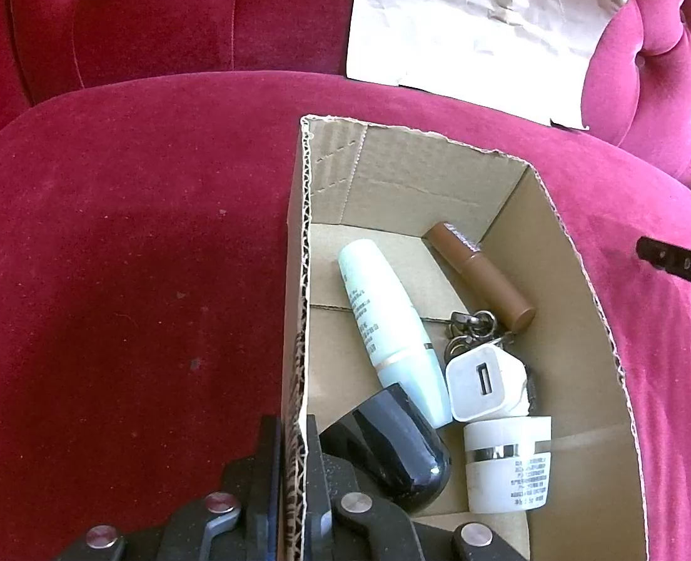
Checking: how far is point 41,318 from my camera right now, in cm? Number only.
15
How far is point 55,178 from me, looking through this camera, in cm? Number only.
22
dist point 41,318 to point 482,133, in cm? Number only.
37
